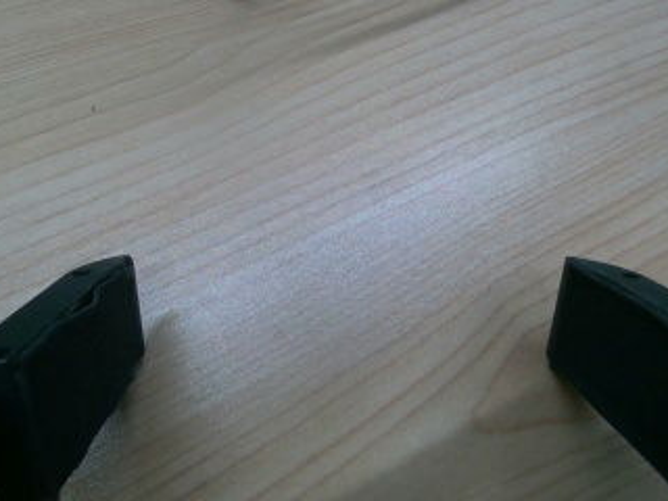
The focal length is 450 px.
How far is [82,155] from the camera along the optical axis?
4.61 inches

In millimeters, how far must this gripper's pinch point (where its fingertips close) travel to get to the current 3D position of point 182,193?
46

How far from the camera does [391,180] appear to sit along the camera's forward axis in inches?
4.75

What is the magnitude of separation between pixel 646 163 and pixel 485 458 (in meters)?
0.092

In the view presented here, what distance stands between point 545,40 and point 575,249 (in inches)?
3.02

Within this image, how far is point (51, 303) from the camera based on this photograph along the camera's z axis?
0.217 ft

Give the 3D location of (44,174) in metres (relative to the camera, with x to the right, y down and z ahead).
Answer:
(-0.077, -0.020, 0.114)

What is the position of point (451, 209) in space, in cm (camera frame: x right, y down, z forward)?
(3.0, -1.0, 11.7)

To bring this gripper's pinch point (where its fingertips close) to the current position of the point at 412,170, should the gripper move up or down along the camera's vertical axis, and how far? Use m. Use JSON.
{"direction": "up", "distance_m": 0.028}

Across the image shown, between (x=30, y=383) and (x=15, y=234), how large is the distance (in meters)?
0.067

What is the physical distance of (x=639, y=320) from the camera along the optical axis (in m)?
0.064

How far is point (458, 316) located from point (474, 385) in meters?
0.015

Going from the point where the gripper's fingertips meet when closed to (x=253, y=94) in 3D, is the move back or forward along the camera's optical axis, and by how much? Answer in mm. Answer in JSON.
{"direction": "forward", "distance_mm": 18}

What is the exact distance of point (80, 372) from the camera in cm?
6.6

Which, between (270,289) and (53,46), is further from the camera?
(53,46)

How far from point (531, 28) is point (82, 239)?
0.498ft

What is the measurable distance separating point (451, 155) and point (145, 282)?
3.40 inches

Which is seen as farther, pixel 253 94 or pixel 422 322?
pixel 253 94

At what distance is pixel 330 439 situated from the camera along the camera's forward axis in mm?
90

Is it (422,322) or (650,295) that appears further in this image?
(422,322)

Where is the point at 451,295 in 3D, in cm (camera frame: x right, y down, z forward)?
(2.7, 1.0, 10.7)

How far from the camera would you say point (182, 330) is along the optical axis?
0.321 ft

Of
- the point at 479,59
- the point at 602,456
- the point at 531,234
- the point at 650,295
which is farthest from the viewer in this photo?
the point at 479,59

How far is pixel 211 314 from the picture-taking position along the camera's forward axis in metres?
0.100

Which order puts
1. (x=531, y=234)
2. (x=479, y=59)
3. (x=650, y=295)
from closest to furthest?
(x=650, y=295), (x=531, y=234), (x=479, y=59)

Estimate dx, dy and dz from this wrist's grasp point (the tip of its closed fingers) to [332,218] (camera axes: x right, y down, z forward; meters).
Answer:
(-0.002, -0.015, 0.001)

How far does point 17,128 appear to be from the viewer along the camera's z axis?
0.393 feet
